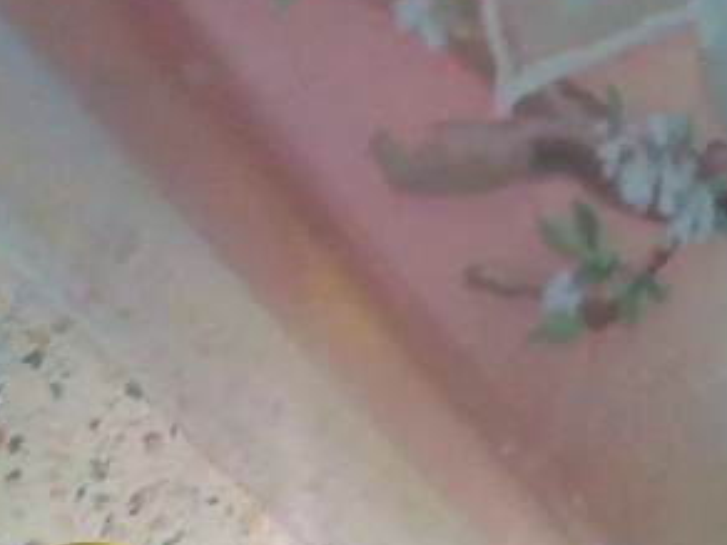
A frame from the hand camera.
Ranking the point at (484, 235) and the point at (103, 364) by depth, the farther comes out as the point at (103, 364).
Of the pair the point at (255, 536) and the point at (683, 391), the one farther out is the point at (255, 536).
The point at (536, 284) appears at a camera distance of 5.8 cm.
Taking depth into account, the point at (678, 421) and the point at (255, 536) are 9.3 cm apart.
